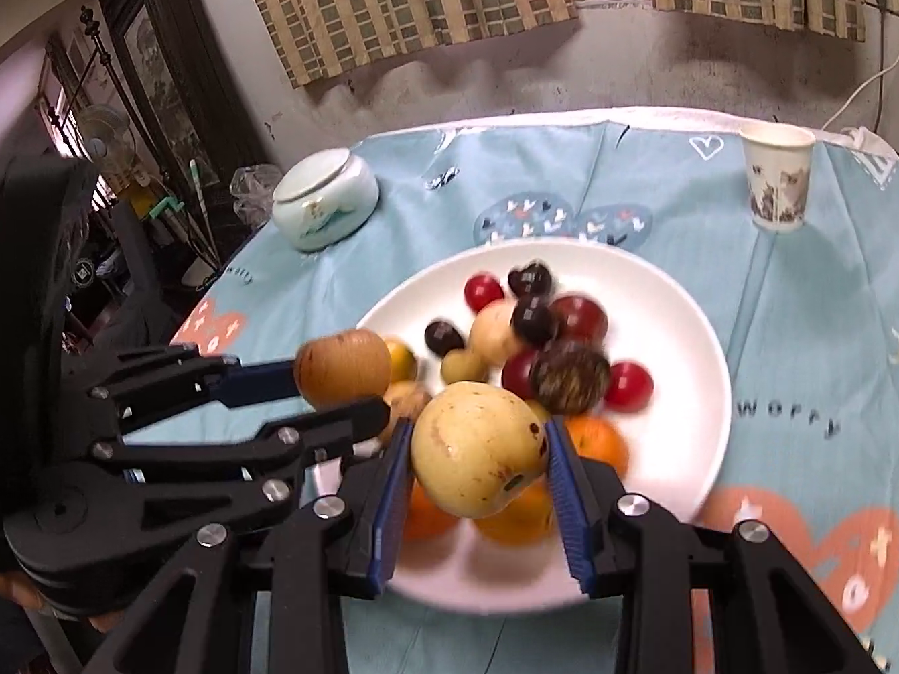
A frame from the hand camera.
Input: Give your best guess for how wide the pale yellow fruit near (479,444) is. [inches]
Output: Close to 1.4 inches.
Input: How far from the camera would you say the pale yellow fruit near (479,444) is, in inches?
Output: Somewhere near 3.8 inches.
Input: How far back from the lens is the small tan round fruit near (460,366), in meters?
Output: 0.255 meters from the camera.
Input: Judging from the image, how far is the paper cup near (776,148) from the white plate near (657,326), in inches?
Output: Roughly 7.1 inches.
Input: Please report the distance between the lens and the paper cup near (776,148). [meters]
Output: Estimated at 0.237 meters.
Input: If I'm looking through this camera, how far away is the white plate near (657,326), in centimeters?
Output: Looks like 24.8 centimeters.
